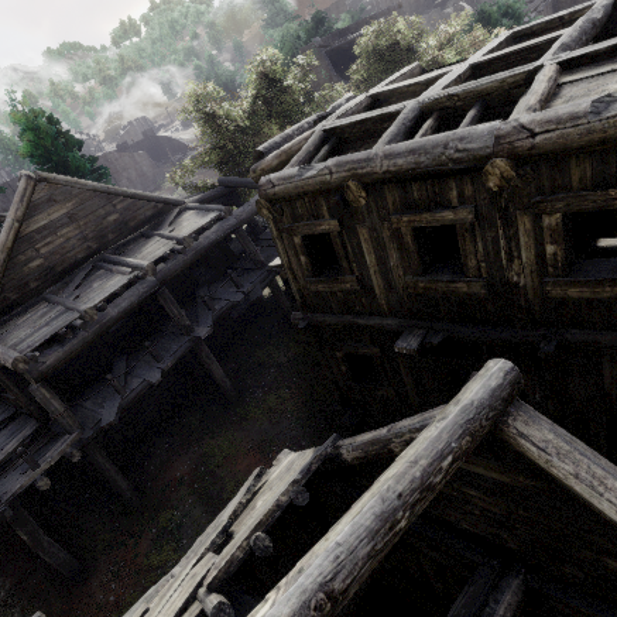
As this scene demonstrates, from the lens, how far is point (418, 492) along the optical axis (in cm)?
367

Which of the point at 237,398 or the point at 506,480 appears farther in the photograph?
the point at 237,398

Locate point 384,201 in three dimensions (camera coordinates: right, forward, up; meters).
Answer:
(1.19, 7.16, 1.65)

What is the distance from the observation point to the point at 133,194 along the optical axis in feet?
54.2

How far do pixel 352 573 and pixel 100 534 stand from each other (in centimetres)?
1320

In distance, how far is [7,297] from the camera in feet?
45.2

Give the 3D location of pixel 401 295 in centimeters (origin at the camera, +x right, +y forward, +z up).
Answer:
(165, 798, 20)

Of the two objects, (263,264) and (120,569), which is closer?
(120,569)

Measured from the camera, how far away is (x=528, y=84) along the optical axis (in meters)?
7.02

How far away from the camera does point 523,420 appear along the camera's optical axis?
4.52 meters

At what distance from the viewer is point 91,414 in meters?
13.3

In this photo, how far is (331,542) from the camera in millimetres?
3321

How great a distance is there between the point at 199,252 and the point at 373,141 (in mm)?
8567

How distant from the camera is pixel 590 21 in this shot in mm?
8339

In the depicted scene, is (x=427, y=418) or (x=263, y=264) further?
(x=263, y=264)

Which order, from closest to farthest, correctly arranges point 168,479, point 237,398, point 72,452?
point 72,452
point 168,479
point 237,398

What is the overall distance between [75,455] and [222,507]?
14.4 feet

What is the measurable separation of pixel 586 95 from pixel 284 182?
4569 millimetres

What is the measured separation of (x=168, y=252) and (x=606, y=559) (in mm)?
13903

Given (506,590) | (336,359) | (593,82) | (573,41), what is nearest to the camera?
(506,590)

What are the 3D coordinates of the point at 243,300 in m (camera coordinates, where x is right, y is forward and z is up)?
(-2.34, 16.41, 0.26)

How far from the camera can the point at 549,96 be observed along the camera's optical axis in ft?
20.8

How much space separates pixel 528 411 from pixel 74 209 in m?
15.1
